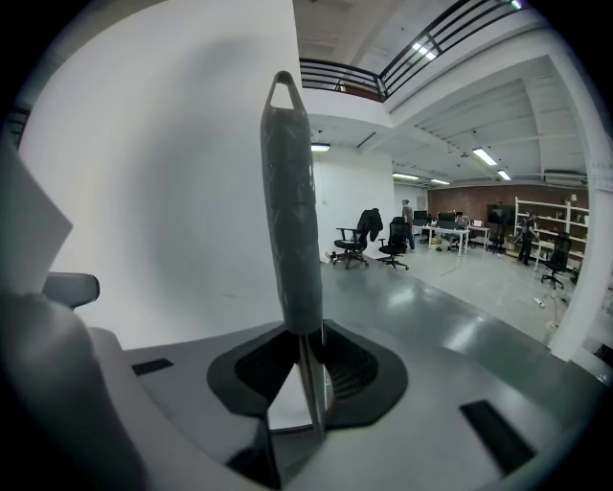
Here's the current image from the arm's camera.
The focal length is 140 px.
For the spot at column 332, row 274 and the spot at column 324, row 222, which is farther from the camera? The spot at column 324, row 222
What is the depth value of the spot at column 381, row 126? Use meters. ~1.66 m
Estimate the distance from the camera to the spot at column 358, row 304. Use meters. ~1.59 m
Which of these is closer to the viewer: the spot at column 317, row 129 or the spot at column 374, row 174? The spot at column 317, row 129
